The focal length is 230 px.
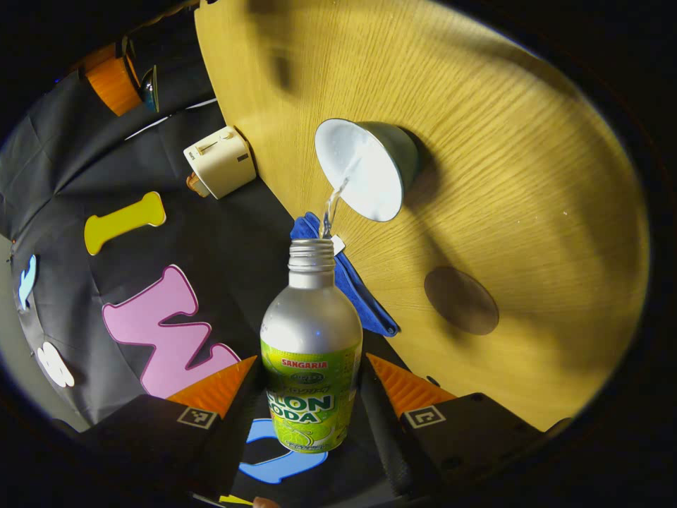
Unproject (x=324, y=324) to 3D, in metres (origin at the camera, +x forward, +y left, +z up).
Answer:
(0.109, 0.006, -0.041)

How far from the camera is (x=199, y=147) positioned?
16.26 inches

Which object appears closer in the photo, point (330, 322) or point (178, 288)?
point (330, 322)

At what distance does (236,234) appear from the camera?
1.694ft

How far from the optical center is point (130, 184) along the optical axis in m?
0.417

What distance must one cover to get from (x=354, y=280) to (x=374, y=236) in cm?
17.2

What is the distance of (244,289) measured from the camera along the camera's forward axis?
1.569 feet

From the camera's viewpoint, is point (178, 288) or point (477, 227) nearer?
point (477, 227)

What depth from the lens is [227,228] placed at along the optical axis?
513 mm

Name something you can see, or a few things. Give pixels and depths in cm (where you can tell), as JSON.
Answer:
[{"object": "tilted water bottle", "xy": [312, 353]}, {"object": "coaster", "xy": [461, 300], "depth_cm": 20.0}, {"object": "white-lined teacup", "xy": [362, 169]}]

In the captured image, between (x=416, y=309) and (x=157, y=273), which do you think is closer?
(x=416, y=309)

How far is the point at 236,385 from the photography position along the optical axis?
91mm

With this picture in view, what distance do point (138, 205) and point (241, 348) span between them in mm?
541

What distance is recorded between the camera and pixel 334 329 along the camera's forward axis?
110 mm

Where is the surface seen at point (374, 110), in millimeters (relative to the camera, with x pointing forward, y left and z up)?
(135, -30, 120)

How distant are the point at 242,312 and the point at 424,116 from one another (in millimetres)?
504

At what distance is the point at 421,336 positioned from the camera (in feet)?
1.127

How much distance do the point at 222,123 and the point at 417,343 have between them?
0.785 meters
